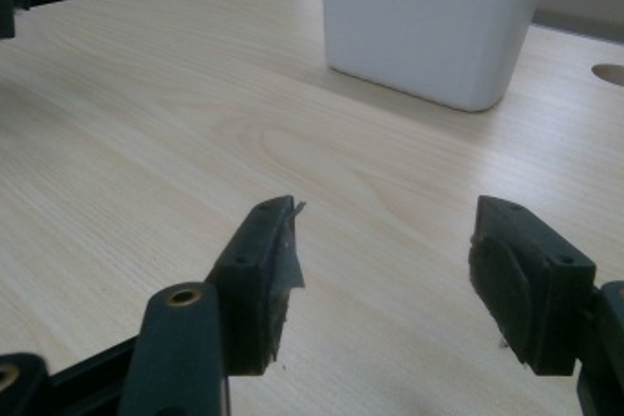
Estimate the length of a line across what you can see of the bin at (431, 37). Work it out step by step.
Physical span ≈ 14.1 cm
Edge pixels: (326, 47), (520, 47)
Span in pixels = 520 - 326 = 194 px
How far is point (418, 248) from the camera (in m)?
0.183
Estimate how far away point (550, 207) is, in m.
0.205
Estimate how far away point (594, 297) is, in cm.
6.9
